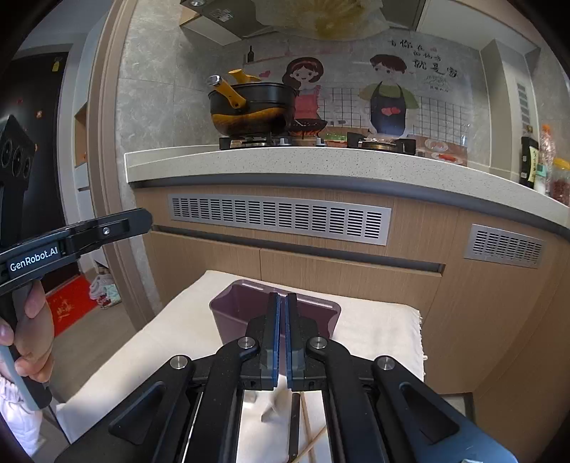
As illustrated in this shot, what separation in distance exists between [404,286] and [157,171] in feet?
2.319

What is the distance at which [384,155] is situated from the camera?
33.7cm

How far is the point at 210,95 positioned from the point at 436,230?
76.3cm

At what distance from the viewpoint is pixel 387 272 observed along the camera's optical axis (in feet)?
1.438

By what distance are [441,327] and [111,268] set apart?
1.123 m

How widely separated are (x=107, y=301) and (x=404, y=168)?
1.734 metres

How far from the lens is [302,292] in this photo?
0.519m

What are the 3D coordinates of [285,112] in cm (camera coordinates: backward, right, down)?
(-62.0, 0.5, -41.6)

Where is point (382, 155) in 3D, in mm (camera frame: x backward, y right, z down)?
(-338, 175, -151)

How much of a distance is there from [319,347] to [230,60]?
1.318m

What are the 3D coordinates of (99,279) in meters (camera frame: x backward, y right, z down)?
(-1.231, -1.424, 0.294)

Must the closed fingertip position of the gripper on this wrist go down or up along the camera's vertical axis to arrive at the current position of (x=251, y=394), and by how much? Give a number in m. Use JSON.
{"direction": "down", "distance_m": 0.195}

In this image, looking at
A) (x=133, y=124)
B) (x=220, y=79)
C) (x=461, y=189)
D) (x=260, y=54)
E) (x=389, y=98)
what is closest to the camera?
(x=461, y=189)

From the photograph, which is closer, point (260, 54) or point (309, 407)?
point (309, 407)

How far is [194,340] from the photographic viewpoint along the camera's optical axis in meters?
0.368

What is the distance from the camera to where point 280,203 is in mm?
468

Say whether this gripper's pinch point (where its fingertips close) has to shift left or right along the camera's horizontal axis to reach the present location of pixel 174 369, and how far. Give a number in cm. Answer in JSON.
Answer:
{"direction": "left", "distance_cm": 4.0}

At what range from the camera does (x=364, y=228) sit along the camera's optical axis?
0.423m

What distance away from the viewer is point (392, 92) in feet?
2.285

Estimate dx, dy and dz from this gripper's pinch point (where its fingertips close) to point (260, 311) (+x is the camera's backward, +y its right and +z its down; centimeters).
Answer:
(-23.5, -4.1, 8.3)

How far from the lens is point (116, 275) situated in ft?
2.176

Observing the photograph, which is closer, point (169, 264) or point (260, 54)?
point (169, 264)

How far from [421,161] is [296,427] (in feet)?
1.522

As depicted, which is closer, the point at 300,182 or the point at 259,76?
the point at 300,182

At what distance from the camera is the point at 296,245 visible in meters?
0.505

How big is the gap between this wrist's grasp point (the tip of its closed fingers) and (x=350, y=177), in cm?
31.5

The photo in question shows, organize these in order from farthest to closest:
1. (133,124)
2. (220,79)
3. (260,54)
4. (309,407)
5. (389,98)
(260,54) → (389,98) → (133,124) → (220,79) → (309,407)
